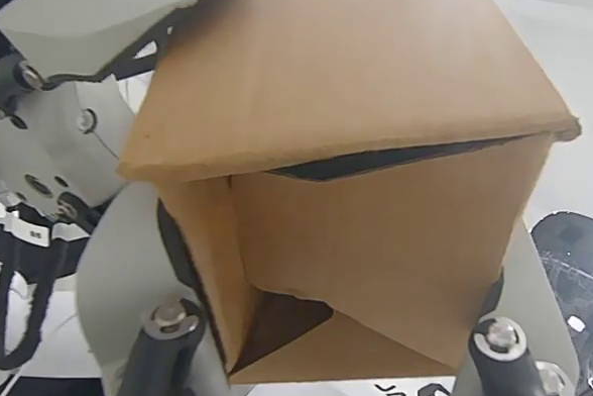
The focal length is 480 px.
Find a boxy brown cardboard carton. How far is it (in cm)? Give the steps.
Pixel: (345, 146)
Opposite edges: (158, 186), (540, 170)
Span in pixels = √((540 − 158)² + (186 − 170)²) = 382 px
True span ≈ 6.9 cm
Depth = focal length × true span / span in pixels = 480 × 6.9 / 382 = 8.7 cm
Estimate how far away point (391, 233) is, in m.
0.103
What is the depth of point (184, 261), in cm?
9.4
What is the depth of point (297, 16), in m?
0.109
